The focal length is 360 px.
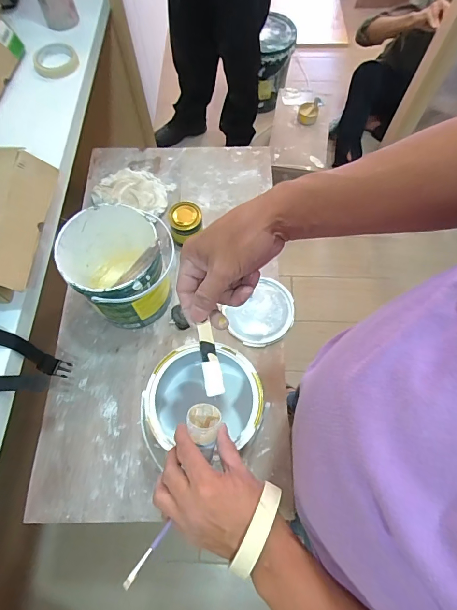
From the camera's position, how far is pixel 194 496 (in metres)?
0.348

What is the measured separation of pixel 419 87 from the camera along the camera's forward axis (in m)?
1.363

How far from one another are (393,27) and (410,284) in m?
1.002

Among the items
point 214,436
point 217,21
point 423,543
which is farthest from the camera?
point 217,21

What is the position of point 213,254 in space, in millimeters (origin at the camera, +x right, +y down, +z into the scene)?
(-15, -49, 353)

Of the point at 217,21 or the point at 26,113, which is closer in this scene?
the point at 26,113

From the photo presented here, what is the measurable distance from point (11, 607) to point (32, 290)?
1149mm

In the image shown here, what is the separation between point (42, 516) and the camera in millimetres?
621

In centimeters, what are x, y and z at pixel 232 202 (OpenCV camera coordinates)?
(1.0, -25.7, 89.7)

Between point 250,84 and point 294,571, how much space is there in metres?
1.646

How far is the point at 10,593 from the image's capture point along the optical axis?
113.1 centimetres

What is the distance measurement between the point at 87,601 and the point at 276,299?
1109 mm

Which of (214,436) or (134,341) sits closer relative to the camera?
(214,436)

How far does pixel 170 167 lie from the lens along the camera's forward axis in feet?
3.053

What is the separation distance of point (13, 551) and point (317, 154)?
1.795 meters

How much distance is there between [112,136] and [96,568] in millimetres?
1479

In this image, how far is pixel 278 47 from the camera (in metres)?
1.604

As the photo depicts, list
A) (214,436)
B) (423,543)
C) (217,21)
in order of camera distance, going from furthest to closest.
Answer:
(217,21)
(214,436)
(423,543)

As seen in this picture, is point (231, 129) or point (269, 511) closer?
point (269, 511)

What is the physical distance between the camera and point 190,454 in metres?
0.376

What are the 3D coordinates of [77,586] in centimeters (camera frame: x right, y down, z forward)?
(-47.1, 87.7, 111.7)

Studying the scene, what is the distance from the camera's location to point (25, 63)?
81.5cm

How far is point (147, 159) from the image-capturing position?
0.935 meters
